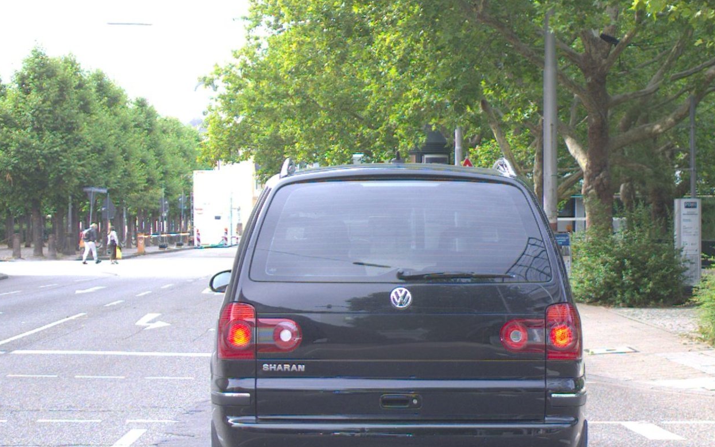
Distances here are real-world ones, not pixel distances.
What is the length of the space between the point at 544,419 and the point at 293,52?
2654 inches

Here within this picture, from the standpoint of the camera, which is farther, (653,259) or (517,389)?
(653,259)

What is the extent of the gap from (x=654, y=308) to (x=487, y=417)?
86.2 feet

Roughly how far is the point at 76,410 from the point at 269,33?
197 ft

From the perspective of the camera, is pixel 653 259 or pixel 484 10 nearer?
pixel 653 259

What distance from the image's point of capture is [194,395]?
17900 mm

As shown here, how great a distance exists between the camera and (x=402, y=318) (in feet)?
27.4

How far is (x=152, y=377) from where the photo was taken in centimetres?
2008

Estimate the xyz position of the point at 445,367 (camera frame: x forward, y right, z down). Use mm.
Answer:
(8288, 371, 603)

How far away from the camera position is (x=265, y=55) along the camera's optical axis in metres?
74.7

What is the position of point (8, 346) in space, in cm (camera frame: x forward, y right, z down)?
(2444, -434, 151)

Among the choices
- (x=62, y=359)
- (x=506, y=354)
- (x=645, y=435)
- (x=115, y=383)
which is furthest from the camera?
(x=62, y=359)

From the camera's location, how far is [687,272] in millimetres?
36319

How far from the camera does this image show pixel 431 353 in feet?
27.5

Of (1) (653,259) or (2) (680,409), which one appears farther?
(1) (653,259)

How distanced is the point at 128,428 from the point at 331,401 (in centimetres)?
650

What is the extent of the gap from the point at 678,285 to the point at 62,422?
73.2ft

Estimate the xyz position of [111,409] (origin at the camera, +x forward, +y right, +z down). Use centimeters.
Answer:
(1633, -204, 154)

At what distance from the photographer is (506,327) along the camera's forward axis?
8336 millimetres

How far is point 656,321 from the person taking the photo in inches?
1202

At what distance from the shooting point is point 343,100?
70726mm

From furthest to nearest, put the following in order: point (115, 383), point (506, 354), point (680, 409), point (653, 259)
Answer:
point (653, 259), point (115, 383), point (680, 409), point (506, 354)

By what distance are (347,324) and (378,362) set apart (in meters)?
0.22
